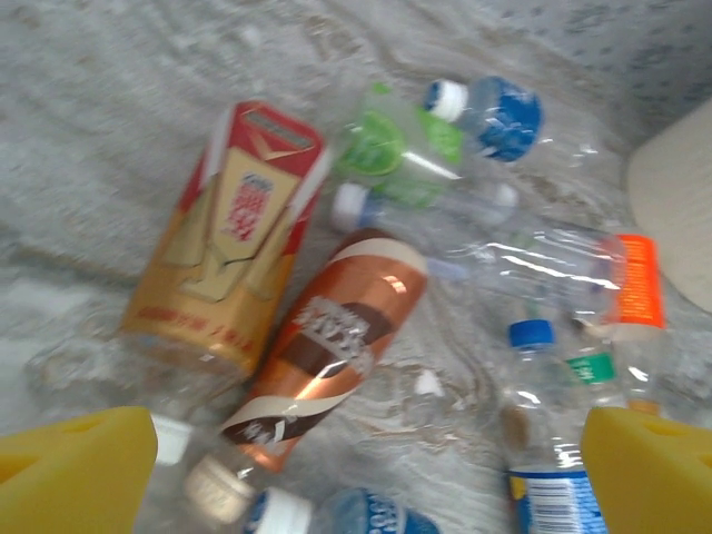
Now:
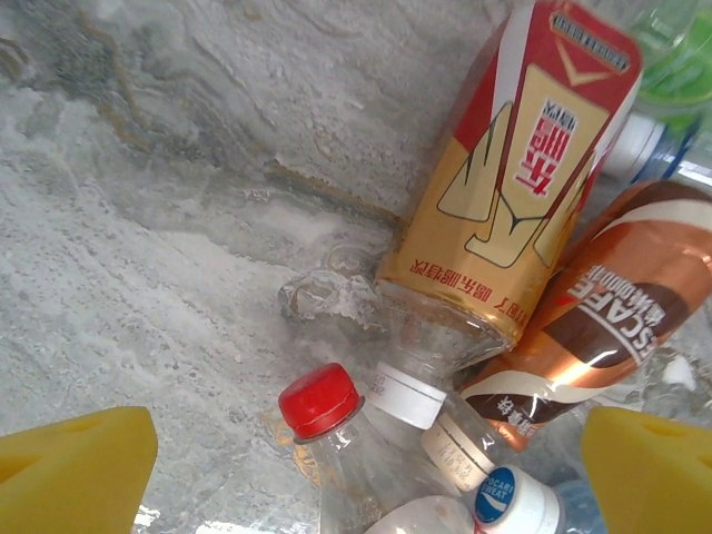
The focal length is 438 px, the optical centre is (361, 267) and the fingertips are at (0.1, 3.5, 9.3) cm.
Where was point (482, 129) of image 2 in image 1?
[194, 197]
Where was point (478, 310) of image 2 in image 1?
[198, 340]
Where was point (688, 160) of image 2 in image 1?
[386, 213]
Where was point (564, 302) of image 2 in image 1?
[291, 330]
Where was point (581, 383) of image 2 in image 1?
[316, 395]
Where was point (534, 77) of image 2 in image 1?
[235, 155]
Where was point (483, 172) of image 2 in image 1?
[194, 228]
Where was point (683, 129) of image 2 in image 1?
[381, 192]
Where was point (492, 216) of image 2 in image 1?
[203, 261]
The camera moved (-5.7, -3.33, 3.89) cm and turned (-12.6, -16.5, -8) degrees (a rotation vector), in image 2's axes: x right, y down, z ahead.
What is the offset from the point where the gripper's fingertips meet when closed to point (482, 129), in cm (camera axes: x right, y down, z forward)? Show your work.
Match in image 1: (194, 197)
Lens distortion: small
With the camera's turn undone = (194, 197) rotated by (12.6, 16.5, 8) degrees = (339, 86)
Disparity in x = 339 - 482 = -143 px
Pixels from centre = 339 - 361 = -22 px
Depth = (focal length * move right - pixels from centre * move ahead) / disparity = (438 * (-5.7) - (-22) * 3.89) / (-143) = (-2496.6 - (-85.58)) / (-143) = -2411.02 / (-143) = 16.9 cm
Right of the camera = (x - centre x) * depth / focal length = (482 - 361) * 16.9 / 438 = 4.7 cm
Down from the camera = (y - centre y) * depth / focal length = (129 - 267) * 16.9 / 438 = -5.3 cm
From the fingertips = (right, down, depth) - fingertips = (4.7, -5.3, 16.9) - (0.1, 3.5, 9.3) = (4.6, -8.8, 7.6) cm
Would closing now pinch that exact spot? no
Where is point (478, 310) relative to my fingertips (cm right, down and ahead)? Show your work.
Match in image 1: (198, 340)
Lens distortion: small
With the camera's turn undone = (198, 340) rotated by (12.6, 16.5, 8) degrees = (330, 228)
Disparity in x = 330 - 478 = -148 px
Pixels from centre = 330 - 361 = -31 px
Depth = (focal length * move right - pixels from centre * move ahead) / disparity = (438 * (-5.7) - (-31) * 3.89) / (-148) = (-2496.6 - (-120.59)) / (-148) = -2376.01 / (-148) = 16.1 cm
Right of the camera = (x - centre x) * depth / focal length = (478 - 361) * 16.1 / 438 = 4.3 cm
Down from the camera = (y - centre y) * depth / focal length = (310 - 267) * 16.1 / 438 = 1.6 cm
From the fingertips = (right, down, depth) - fingertips = (4.3, 1.6, 16.1) - (0.1, 3.5, 9.3) = (4.2, -1.9, 6.8) cm
Would closing now pinch that exact spot? no
